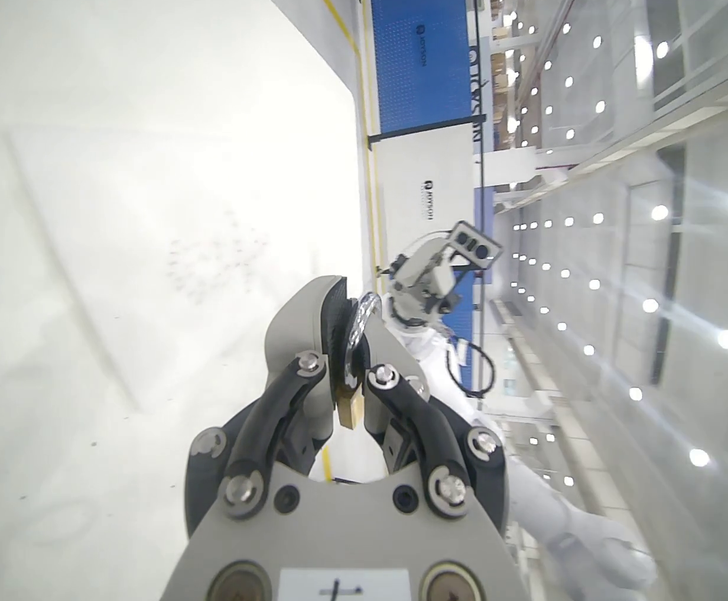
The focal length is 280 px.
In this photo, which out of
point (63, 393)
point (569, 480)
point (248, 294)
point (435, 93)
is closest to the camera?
point (63, 393)

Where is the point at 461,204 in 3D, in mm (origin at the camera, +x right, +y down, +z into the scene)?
(992, -974, 2889)

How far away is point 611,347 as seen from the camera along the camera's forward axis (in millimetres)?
4995

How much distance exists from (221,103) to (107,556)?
1.312 ft

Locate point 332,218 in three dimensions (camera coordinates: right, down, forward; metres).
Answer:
(-0.060, -0.157, 0.542)

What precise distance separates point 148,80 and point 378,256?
3112mm

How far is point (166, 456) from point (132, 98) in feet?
0.936

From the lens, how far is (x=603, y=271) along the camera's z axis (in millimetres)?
5110

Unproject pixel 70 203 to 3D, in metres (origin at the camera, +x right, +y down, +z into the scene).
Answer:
(-0.181, -0.060, 0.156)

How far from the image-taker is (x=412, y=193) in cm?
302.0

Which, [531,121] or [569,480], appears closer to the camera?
[569,480]

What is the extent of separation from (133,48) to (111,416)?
267 millimetres

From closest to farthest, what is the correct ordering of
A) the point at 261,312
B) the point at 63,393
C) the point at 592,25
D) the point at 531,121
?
the point at 63,393
the point at 261,312
the point at 592,25
the point at 531,121

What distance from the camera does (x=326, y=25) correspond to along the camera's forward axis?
1.982m

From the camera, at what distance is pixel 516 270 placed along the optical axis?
6936 mm

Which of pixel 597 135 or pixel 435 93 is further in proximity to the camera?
pixel 597 135

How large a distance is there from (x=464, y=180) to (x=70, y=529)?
10.611 ft

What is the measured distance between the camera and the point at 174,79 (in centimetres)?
21.7

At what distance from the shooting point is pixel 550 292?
6.607m

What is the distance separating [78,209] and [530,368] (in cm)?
701.4

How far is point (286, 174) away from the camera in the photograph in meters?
0.381

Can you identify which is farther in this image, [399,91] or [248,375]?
[399,91]

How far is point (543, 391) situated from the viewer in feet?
18.217
